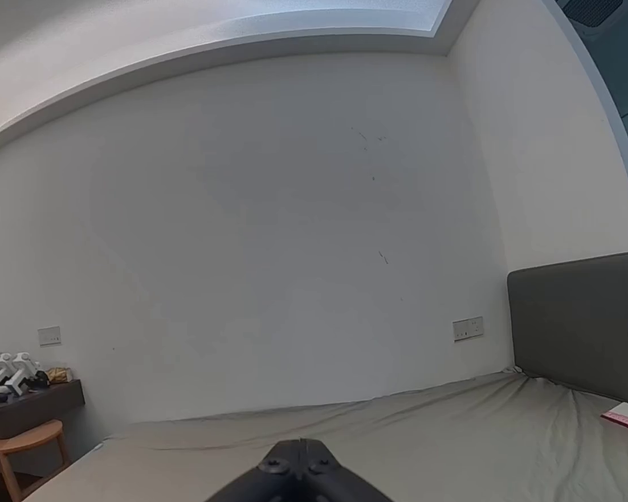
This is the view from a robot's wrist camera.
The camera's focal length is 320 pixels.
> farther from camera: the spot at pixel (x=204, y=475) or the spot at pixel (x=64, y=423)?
spot at pixel (x=64, y=423)
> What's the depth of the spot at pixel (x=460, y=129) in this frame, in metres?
1.64
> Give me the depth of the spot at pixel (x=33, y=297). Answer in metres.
1.36
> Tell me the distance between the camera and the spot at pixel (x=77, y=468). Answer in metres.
0.77
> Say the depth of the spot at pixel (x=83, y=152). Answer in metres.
1.51
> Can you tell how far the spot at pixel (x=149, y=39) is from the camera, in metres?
1.55
